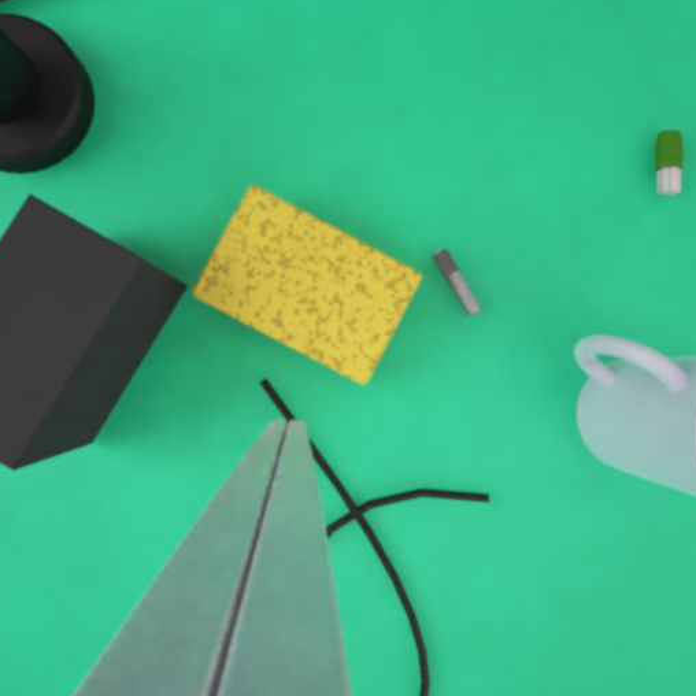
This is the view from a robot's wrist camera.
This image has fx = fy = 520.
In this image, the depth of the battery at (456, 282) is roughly 318 mm.
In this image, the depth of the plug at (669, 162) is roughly 327 mm.
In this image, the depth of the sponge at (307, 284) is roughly 285 mm.
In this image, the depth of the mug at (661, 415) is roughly 249 mm.
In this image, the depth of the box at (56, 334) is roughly 234 mm.
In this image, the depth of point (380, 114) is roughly 329 mm.
